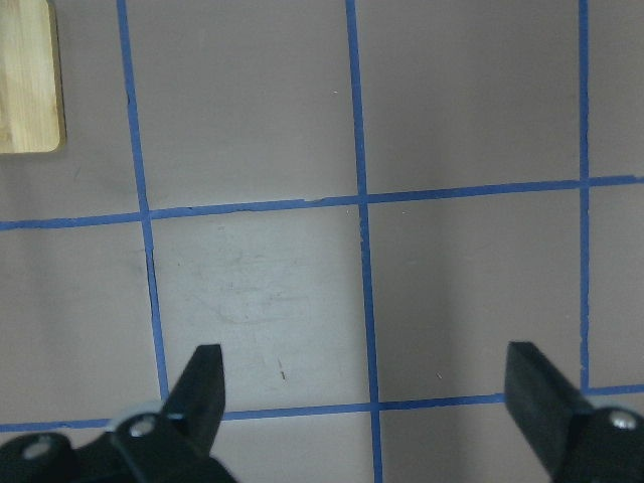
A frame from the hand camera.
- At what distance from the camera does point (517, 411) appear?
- Approximately 13.5 cm
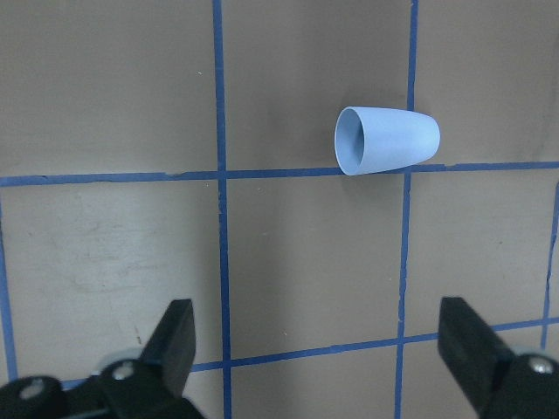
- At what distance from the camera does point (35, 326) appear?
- Approximately 45.4 cm
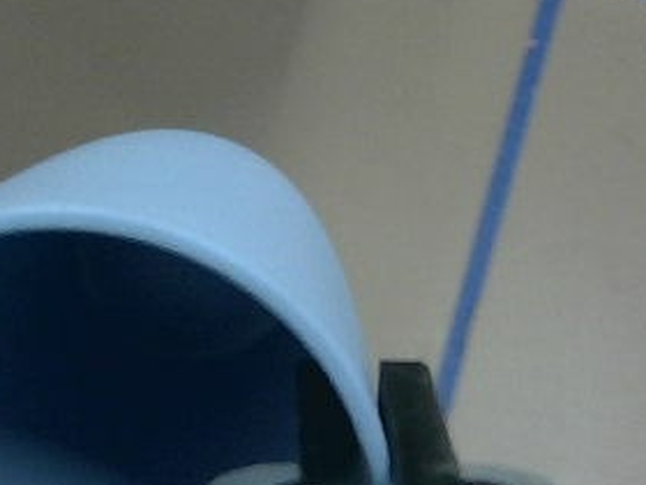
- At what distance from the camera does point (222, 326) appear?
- Approximately 26.3 cm
